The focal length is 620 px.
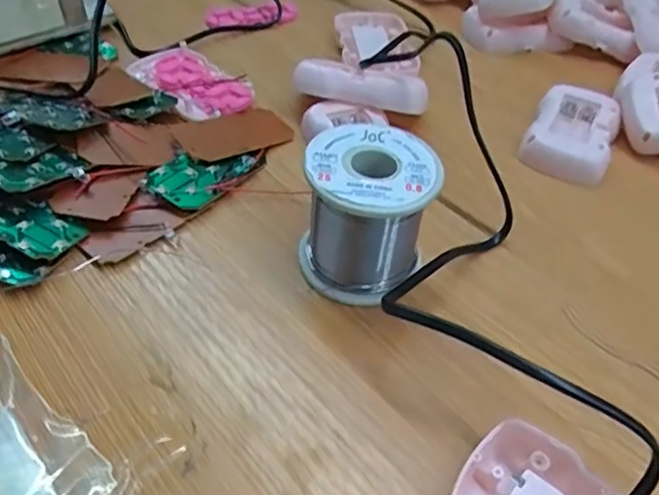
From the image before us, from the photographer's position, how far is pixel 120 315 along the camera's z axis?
0.29m

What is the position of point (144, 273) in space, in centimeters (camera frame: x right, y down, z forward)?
(-9.3, 1.3, 31.2)

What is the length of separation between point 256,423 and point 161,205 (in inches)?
5.52

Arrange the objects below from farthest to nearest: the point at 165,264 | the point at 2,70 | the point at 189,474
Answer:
1. the point at 2,70
2. the point at 165,264
3. the point at 189,474

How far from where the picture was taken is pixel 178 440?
0.25m

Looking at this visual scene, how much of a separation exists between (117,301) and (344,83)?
19.4cm

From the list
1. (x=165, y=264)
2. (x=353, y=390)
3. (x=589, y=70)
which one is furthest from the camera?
(x=589, y=70)

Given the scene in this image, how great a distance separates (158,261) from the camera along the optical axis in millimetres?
316

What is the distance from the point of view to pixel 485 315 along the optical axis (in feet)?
1.00

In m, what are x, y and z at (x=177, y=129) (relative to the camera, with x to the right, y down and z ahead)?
(-0.094, -0.072, 0.381)

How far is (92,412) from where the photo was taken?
25.6 centimetres

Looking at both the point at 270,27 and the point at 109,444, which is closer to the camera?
the point at 109,444

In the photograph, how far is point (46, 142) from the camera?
34.2cm

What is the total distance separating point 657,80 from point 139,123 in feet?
1.08

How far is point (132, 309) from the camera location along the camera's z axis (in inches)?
11.44

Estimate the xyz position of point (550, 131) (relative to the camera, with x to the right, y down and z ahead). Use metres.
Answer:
(0.140, -0.073, 0.392)

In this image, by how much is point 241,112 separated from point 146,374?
0.658ft

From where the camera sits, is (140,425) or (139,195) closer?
(140,425)

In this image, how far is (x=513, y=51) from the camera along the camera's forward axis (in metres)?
0.50

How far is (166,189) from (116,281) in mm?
59

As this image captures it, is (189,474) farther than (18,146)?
No

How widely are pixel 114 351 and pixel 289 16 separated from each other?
0.34 meters

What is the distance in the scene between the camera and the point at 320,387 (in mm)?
271
